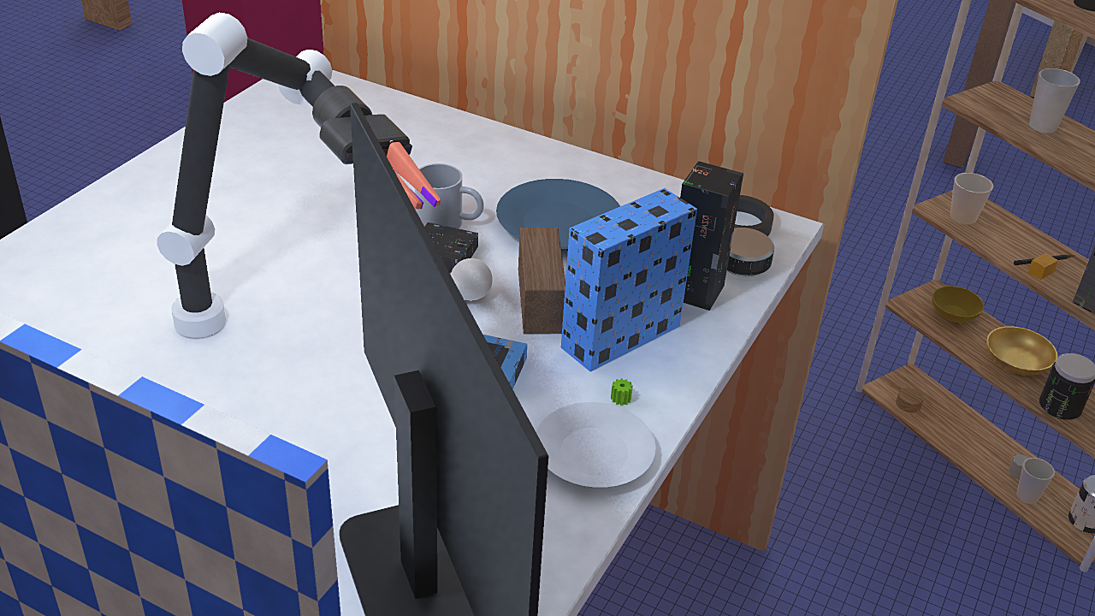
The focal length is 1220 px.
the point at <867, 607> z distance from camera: 8 feet
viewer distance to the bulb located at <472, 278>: 6 feet
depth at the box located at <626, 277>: 5 feet
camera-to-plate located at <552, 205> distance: 6 feet
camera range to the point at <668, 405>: 5 feet
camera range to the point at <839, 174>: 6 feet
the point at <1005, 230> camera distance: 8 feet
